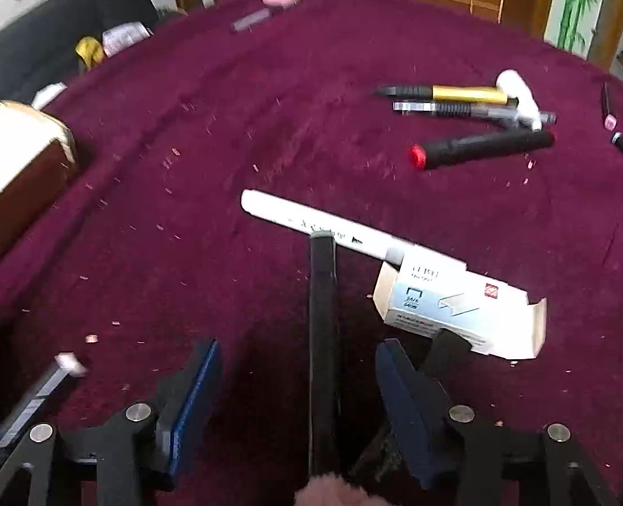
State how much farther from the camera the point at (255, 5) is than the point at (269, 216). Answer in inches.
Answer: The distance from the camera to the point at (255, 5) minus the distance to the point at (269, 216) comes out to 10.2 inches.
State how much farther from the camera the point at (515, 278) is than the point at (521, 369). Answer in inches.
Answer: The distance from the camera to the point at (515, 278) minus the distance to the point at (521, 369) comes out to 1.1 inches.
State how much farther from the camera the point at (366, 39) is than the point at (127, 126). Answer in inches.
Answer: The distance from the camera to the point at (366, 39) minus the distance to the point at (127, 126) comes out to 3.1 inches.
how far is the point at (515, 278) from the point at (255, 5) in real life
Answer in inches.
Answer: The estimated distance from the point at (515, 278) to the point at (255, 5) is 21.3 inches.
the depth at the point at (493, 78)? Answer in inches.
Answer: Along the camera's viewing axis, the point at (493, 78) is 11.6 inches out.
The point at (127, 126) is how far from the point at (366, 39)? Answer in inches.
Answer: The point at (366, 39) and the point at (127, 126) sit about 11.0 inches from each other.
